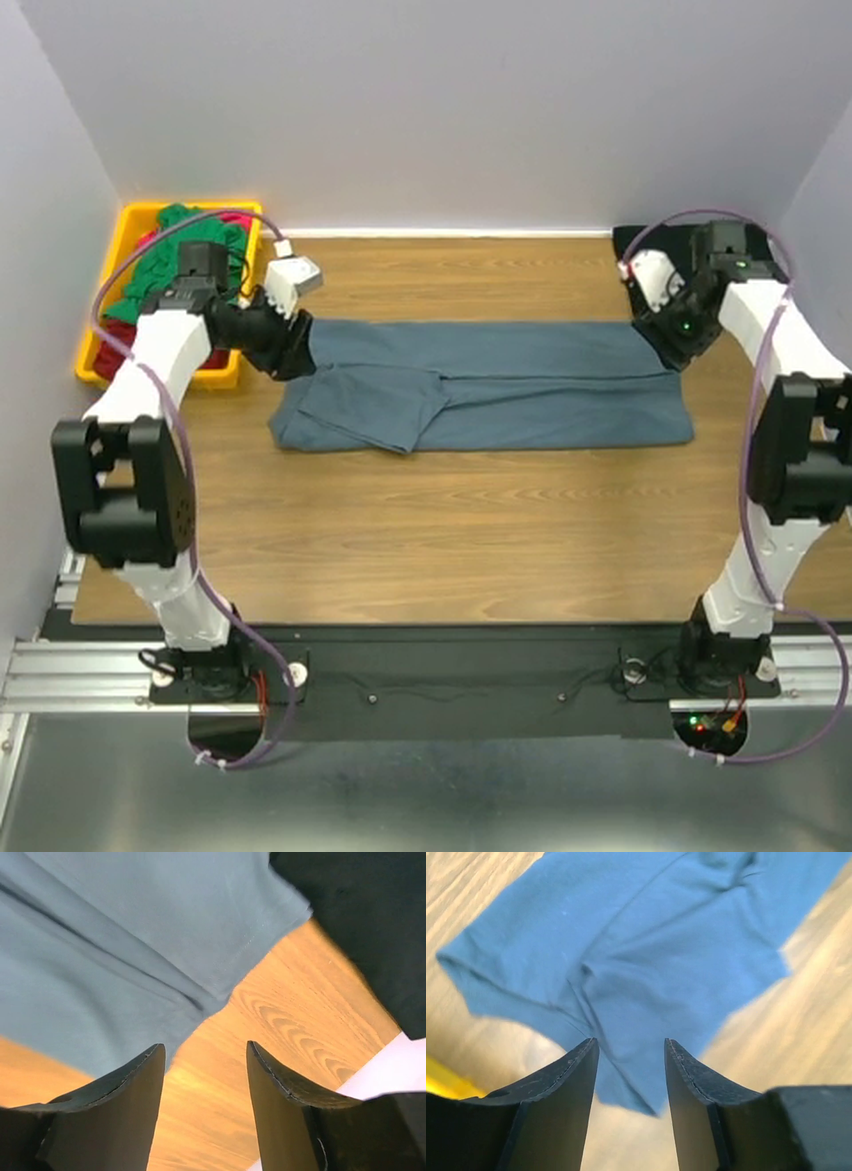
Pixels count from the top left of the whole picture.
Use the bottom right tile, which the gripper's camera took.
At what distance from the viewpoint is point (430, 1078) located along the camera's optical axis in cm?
20.8

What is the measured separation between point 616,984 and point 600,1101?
0.396 ft

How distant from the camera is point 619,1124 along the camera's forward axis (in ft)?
0.89

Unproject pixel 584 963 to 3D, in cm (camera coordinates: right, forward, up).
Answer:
(-5.5, 25.6, 5.0)

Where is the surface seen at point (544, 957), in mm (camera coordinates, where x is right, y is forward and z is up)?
(-94, 251, 55)

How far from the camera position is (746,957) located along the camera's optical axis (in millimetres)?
276

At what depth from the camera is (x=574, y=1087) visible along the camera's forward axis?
9.8cm

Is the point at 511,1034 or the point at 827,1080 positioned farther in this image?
the point at 827,1080

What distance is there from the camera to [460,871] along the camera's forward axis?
0.24 metres

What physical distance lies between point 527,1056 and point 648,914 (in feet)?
0.61

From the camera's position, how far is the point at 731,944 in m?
0.27

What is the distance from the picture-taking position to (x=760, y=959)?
0.28m

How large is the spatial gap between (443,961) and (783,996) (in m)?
0.34

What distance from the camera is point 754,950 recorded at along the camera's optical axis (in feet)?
0.91

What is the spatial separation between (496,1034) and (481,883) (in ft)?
0.46

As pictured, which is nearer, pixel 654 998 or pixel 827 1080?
pixel 654 998

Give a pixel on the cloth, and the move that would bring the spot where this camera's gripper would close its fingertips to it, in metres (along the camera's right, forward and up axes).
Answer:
[645, 939], offset (0.011, 0.113, 0.093)
